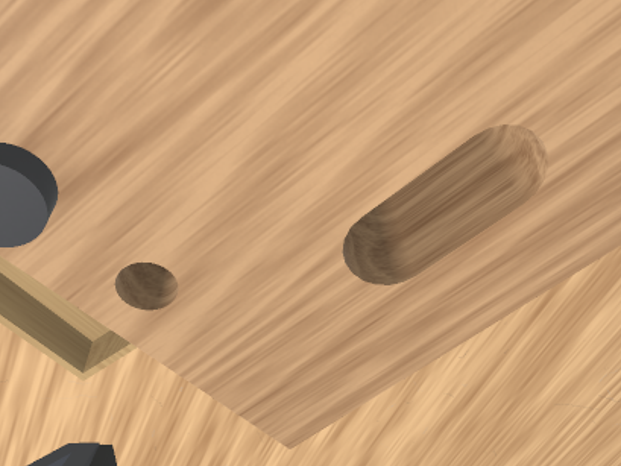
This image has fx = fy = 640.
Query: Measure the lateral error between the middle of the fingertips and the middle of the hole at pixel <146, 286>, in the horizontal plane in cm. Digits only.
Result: 5
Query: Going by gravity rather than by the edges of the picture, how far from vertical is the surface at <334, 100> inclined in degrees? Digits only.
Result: 90
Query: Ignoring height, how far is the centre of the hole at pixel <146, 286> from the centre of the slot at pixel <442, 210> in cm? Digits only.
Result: 6
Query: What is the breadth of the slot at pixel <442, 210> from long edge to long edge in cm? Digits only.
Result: 2
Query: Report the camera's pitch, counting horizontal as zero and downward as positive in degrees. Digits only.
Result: 56
